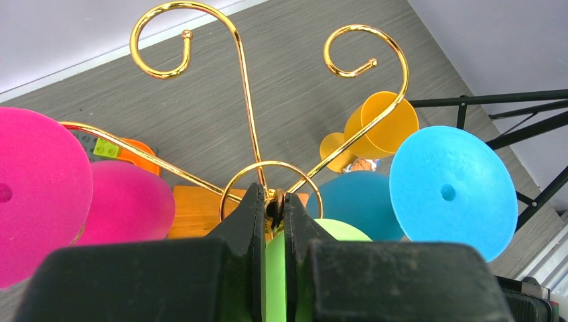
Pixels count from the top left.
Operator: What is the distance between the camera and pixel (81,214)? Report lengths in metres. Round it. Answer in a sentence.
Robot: The camera is 0.12 m from pixel (81,214).
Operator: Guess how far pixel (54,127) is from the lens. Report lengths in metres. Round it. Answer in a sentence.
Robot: I'd say 0.13 m.
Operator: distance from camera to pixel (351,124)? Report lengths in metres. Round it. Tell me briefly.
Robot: Around 0.40 m.
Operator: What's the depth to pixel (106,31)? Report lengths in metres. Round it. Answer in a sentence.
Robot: It's roughly 0.46 m from the lens.
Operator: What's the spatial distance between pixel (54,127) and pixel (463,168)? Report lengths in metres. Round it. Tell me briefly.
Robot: Close to 0.20 m.
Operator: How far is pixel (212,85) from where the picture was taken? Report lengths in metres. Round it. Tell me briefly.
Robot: About 0.51 m.
